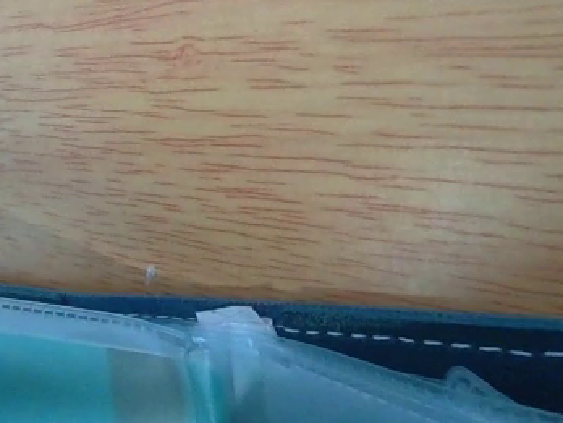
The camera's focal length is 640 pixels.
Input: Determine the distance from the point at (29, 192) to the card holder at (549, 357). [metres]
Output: roughly 0.086 m
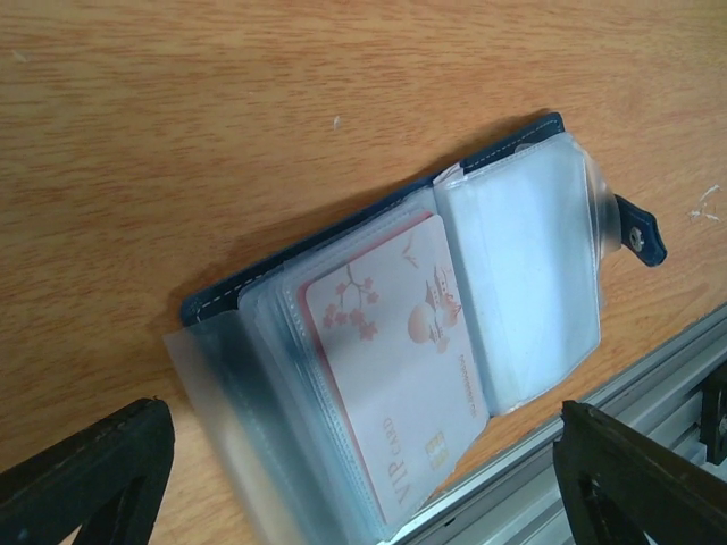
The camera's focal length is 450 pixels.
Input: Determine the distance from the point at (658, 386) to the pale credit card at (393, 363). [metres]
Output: roughly 0.241 m
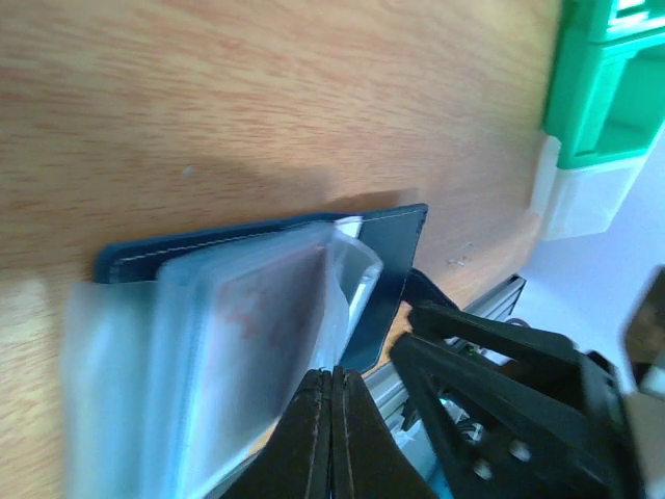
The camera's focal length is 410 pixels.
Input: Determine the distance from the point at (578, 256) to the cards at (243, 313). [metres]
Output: roughly 0.674 m
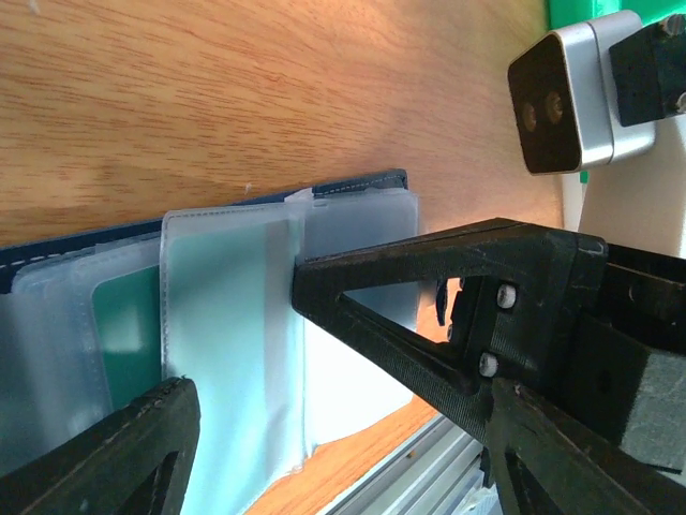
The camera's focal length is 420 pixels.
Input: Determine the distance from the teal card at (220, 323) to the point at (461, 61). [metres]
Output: roughly 0.176 m
